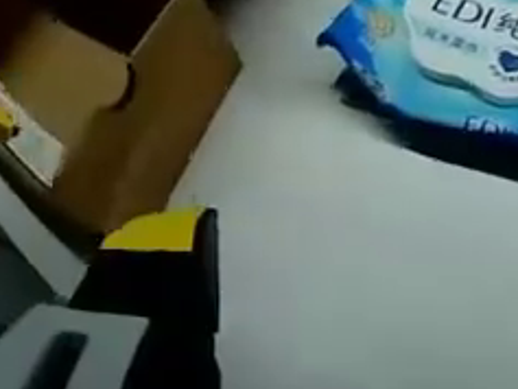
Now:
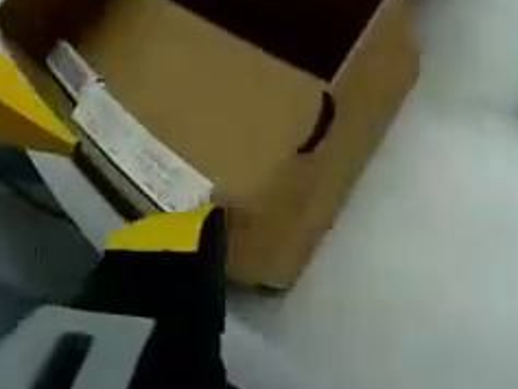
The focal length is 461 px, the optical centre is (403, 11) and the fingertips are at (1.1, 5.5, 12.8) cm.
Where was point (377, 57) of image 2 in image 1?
[177, 40]
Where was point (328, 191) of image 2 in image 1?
[145, 160]
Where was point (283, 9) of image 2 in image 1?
[134, 17]
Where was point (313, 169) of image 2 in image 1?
[126, 133]
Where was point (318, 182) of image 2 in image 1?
[132, 147]
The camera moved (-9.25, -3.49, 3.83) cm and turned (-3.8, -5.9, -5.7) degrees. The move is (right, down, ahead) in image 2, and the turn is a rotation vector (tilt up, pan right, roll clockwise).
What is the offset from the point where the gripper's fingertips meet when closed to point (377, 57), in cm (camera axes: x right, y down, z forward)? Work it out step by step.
Match in image 1: (177, 40)
Lens distortion: too large to triangulate
Estimated depth: about 21.8 cm
Right of the camera = (x - centre x) * depth / focal length = (377 - 403) * 21.8 / 461 = -1.2 cm
Down from the camera = (y - centre y) * depth / focal length = (57 - 11) * 21.8 / 461 = 2.2 cm
Offset = (right, down, depth) - fingertips = (-1.2, 2.2, 21.8) - (1.1, 5.5, 12.8) = (-2.3, -3.3, 9.0) cm
Between the fingers? no
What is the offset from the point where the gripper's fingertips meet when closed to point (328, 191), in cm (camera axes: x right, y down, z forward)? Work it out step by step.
Match in image 1: (145, 160)
Lens distortion: too large to triangulate
Estimated depth: about 21.7 cm
Right of the camera: about -3.8 cm
Down from the camera: about 9.0 cm
Offset = (right, down, depth) - fingertips = (-3.8, 9.0, 21.7) - (1.1, 5.5, 12.8) = (-4.9, 3.5, 8.9) cm
Between the fingers? no
